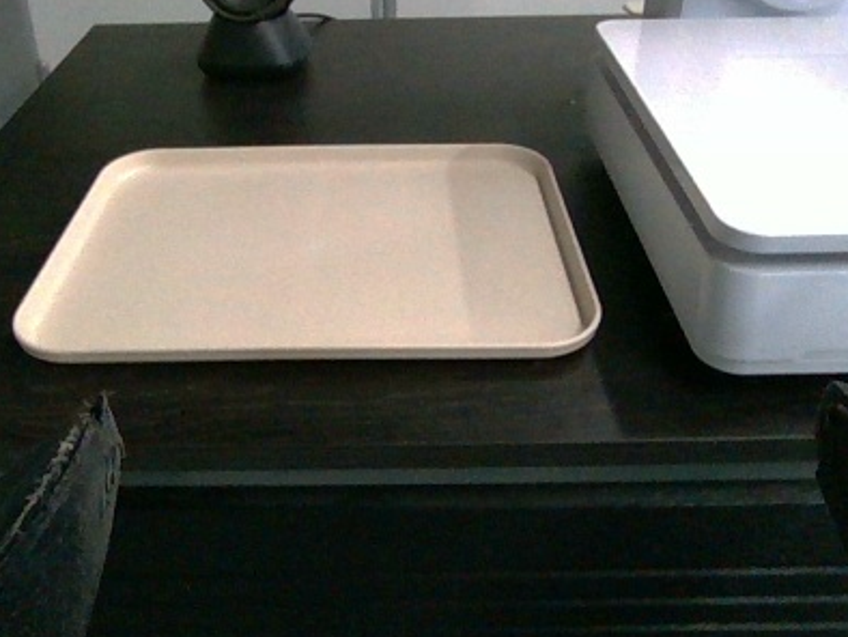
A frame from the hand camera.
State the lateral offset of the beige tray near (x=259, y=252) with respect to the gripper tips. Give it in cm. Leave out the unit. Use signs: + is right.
-7.9

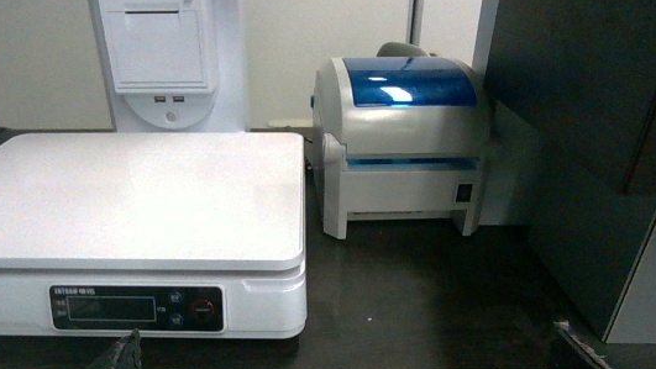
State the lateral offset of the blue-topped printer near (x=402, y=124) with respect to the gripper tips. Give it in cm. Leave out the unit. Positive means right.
8.8

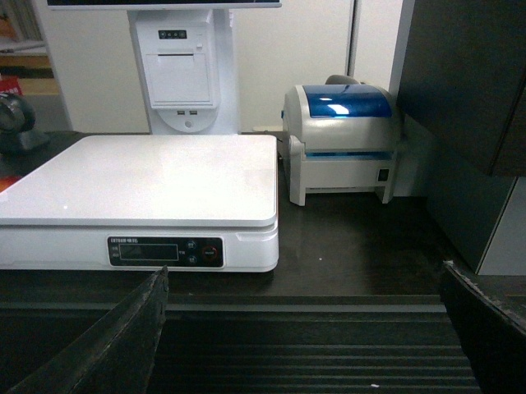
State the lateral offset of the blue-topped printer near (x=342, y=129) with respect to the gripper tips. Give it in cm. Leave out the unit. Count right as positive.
8.8

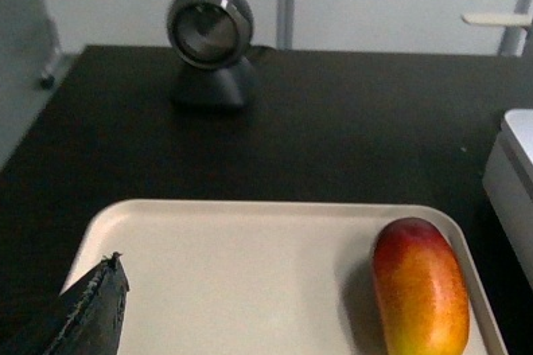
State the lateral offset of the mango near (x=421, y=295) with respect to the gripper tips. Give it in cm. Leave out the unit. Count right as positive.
7.3

